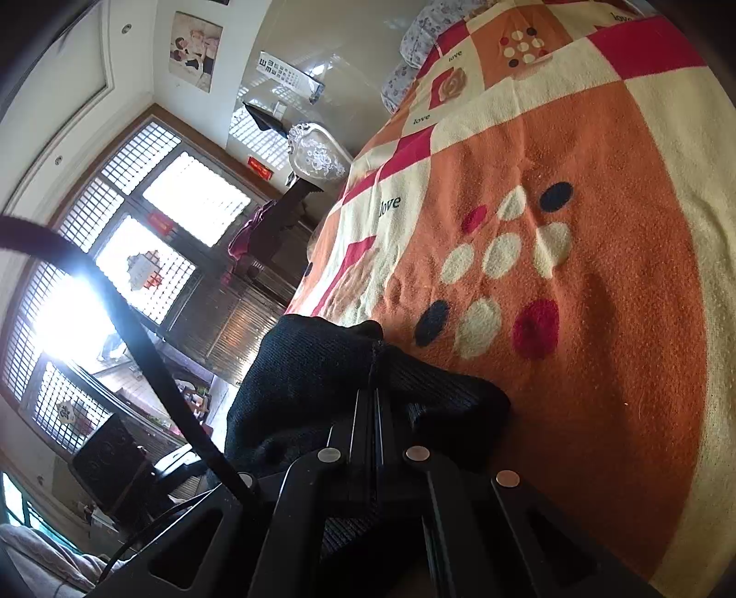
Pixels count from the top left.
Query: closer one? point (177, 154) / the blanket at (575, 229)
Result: The blanket at (575, 229) is nearer.
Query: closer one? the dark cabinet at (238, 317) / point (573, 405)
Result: Point (573, 405) is nearer.
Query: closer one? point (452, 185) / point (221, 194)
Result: Point (452, 185) is nearer.
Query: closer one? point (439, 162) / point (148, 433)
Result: Point (439, 162) is nearer.
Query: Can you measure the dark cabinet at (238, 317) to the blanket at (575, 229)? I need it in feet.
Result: Approximately 9 feet.
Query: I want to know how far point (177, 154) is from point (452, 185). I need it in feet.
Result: Best guess: 10 feet.
